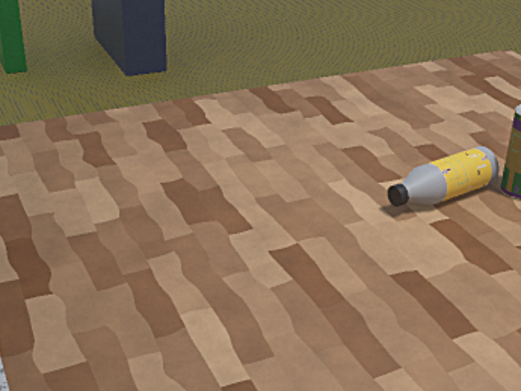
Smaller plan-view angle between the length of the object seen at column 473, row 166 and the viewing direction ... 56 deg
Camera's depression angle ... 30 deg
